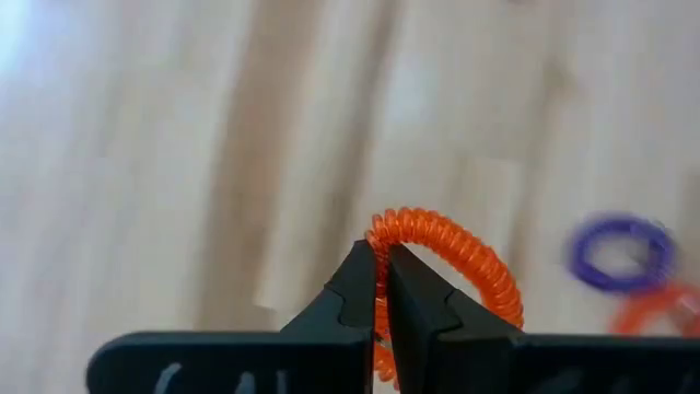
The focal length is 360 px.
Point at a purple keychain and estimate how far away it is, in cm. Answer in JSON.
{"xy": [616, 224], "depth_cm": 20.6}
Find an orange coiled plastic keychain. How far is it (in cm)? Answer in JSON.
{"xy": [417, 226], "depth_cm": 10.4}
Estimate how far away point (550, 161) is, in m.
0.209
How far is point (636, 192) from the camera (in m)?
0.208
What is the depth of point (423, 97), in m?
0.210
